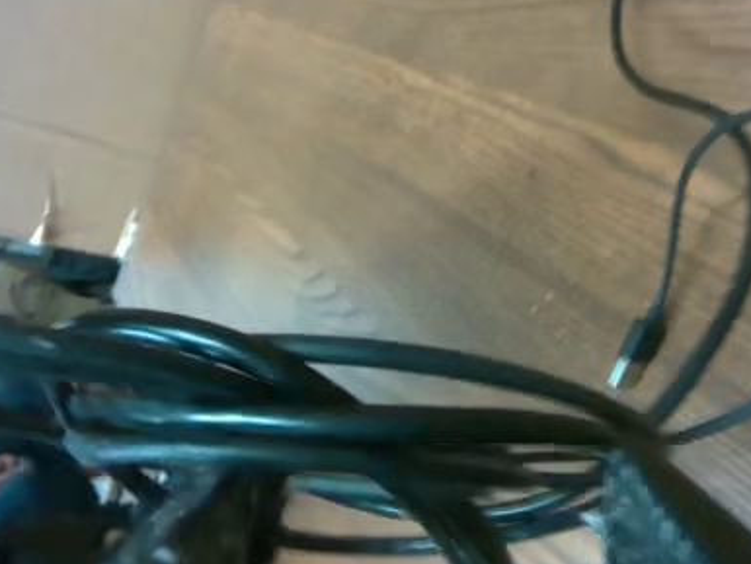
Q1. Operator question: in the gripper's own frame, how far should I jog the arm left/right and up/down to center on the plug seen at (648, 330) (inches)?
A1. 3.1 inches to the right / 3.0 inches down

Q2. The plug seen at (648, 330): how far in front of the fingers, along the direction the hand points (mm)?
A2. 150 millimeters

